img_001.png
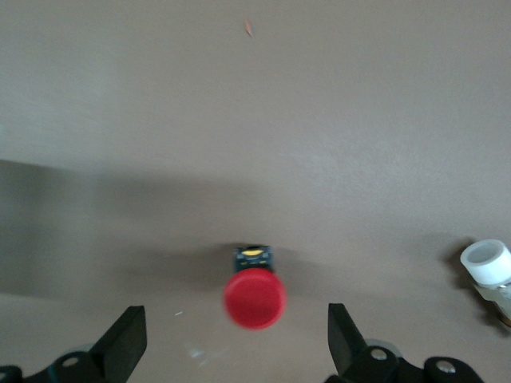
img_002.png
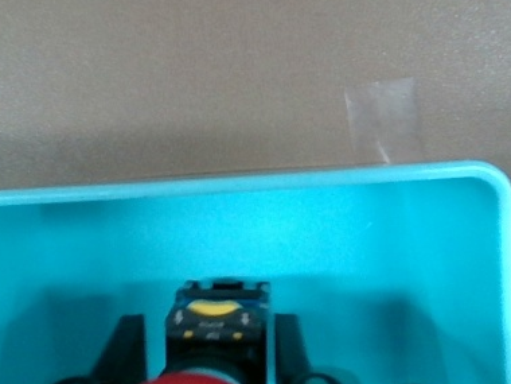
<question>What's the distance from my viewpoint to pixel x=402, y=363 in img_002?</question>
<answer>Approx. 188 millimeters.</answer>
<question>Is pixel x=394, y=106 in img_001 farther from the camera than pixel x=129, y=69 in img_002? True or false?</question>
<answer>True.</answer>
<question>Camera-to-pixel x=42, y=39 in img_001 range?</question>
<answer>Approx. 248 millimeters.</answer>
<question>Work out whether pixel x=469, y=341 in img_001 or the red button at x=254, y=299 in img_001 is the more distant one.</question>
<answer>Pixel x=469, y=341 in img_001.</answer>
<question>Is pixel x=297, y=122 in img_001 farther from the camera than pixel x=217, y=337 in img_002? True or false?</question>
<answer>True.</answer>
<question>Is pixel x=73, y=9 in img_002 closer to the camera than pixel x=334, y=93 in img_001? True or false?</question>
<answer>True.</answer>
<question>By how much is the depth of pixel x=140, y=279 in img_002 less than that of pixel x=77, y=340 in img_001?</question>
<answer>78 millimeters.</answer>
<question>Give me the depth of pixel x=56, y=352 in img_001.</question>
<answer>Approx. 269 millimeters.</answer>
